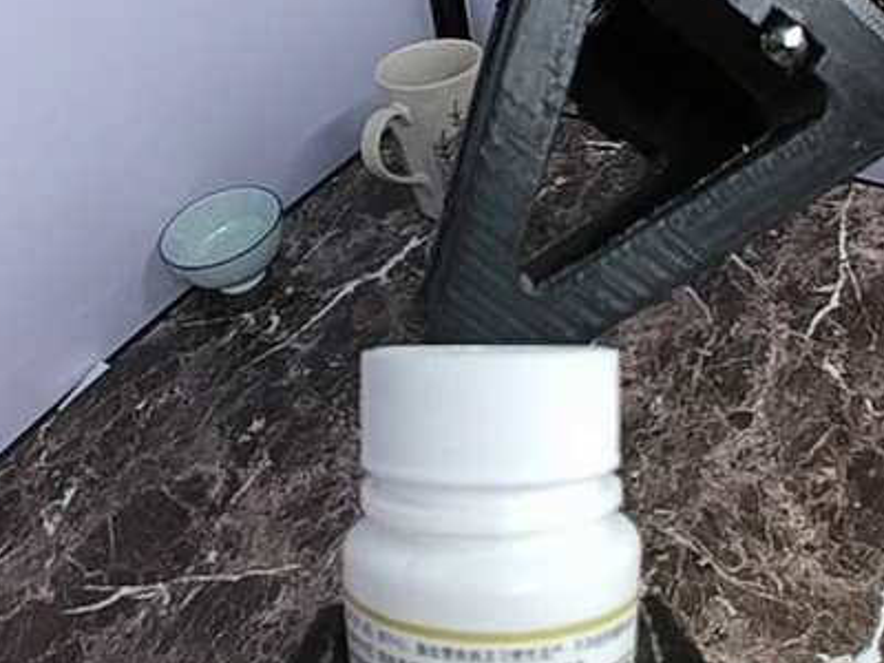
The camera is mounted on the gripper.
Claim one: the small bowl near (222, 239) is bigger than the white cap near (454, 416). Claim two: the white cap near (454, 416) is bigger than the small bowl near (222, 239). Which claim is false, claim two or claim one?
Claim two
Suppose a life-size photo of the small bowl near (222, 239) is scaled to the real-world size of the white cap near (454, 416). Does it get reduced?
Yes
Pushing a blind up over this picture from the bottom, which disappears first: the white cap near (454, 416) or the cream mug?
The white cap
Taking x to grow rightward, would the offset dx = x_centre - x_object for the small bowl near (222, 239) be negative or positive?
Positive
